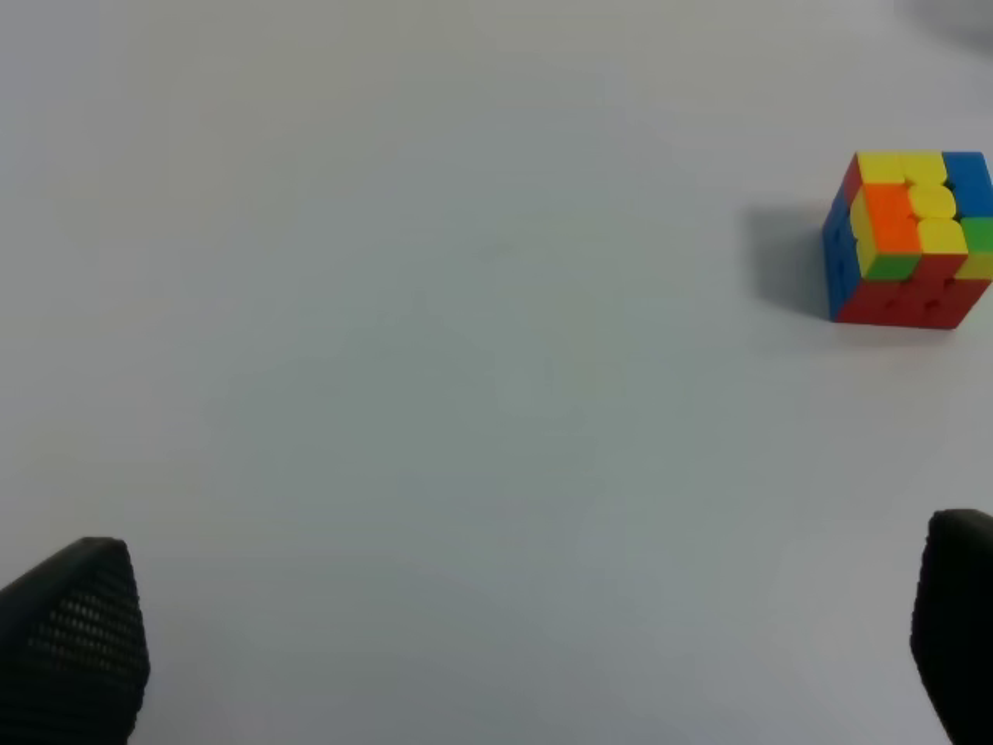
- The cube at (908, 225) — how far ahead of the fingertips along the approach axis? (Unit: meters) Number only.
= 0.279
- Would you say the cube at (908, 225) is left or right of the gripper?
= right
